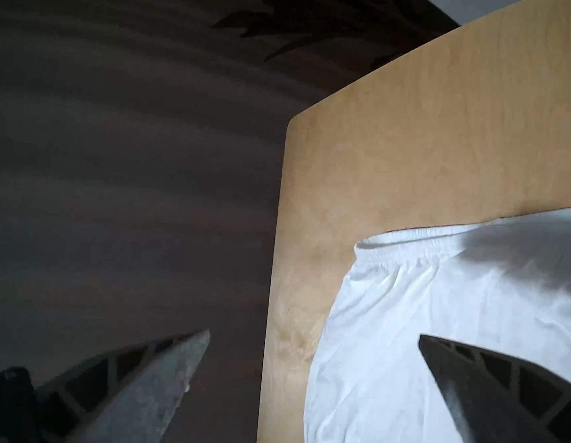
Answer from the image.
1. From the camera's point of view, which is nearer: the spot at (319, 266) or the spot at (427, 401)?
The spot at (427, 401).
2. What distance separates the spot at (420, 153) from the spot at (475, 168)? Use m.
~0.057 m.
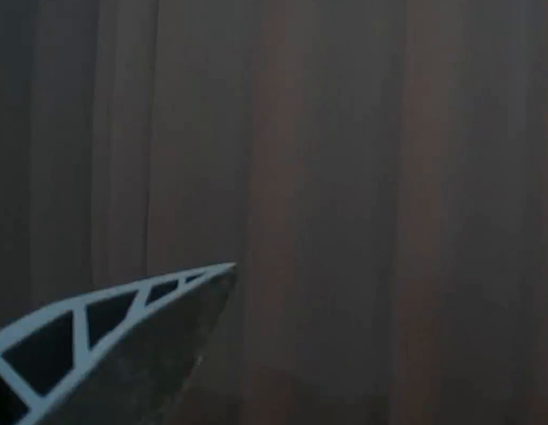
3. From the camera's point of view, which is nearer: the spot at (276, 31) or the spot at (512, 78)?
The spot at (512, 78).
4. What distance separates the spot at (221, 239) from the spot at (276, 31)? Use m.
~0.381 m.
